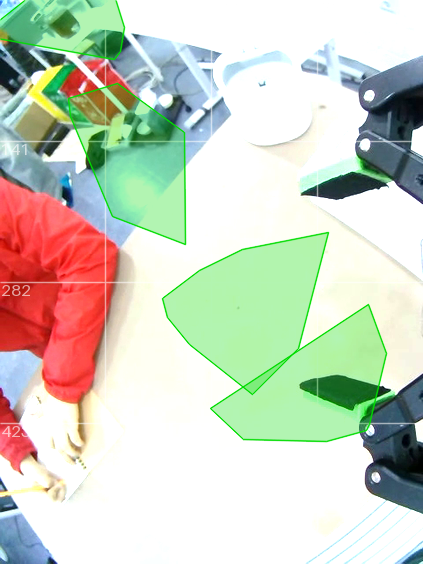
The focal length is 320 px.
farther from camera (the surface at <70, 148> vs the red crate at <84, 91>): the surface at <70, 148>
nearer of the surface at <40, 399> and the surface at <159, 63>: the surface at <40, 399>
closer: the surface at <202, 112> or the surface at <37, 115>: the surface at <202, 112>
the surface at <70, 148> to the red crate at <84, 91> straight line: 2.0 feet
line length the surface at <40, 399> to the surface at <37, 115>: 8.4 feet
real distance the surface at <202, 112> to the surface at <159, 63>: 2.9 feet
